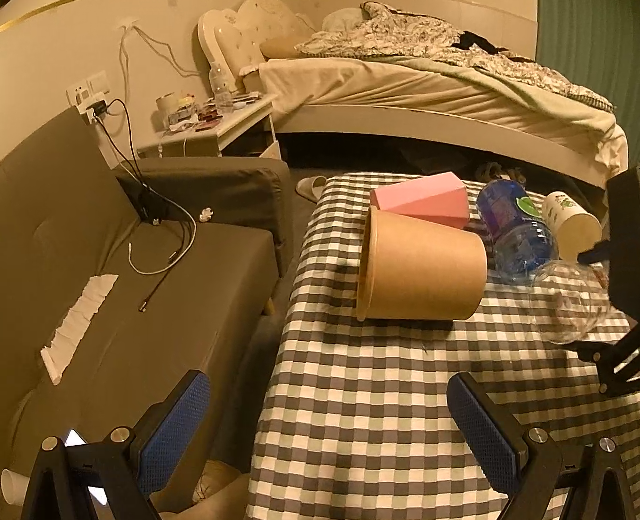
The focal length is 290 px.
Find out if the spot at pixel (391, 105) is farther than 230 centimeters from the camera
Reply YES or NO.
NO
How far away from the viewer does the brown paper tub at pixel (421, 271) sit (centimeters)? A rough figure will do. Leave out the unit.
18
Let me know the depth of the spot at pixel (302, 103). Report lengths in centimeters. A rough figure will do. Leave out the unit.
118
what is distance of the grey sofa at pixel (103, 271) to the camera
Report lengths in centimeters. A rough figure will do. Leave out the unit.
63
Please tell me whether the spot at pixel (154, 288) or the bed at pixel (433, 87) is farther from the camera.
bed at pixel (433, 87)
